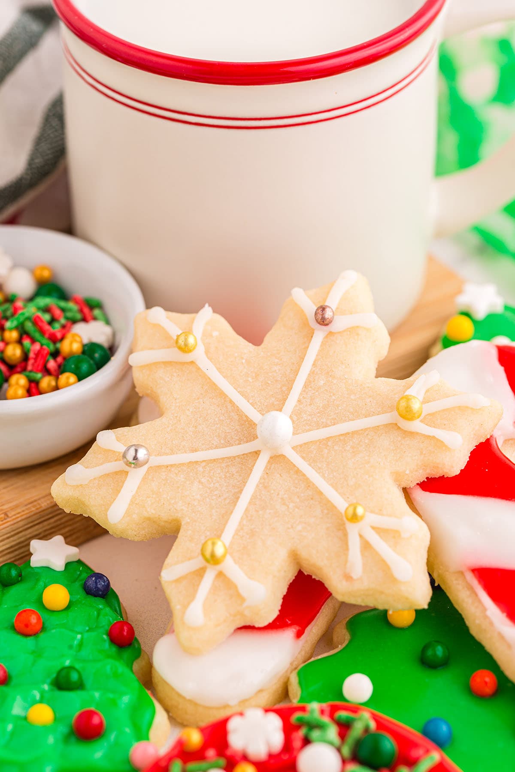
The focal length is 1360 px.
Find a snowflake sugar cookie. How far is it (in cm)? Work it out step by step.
Pixel: (278, 459)
Opposite edges: (62, 505), (497, 407)
Size in the image = sqrt((497 - 62)^2 + (505 - 407)^2) = 446 px
True size: about 8.7 cm
Depth = focal length * true size / size in the image = 1360 * 8.7 / 446 = 26.5 cm
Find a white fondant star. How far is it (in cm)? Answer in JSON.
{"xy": [53, 553], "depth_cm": 27.9}
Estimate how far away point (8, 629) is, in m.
0.264
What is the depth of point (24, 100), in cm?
35.2
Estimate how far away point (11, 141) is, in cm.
35.2
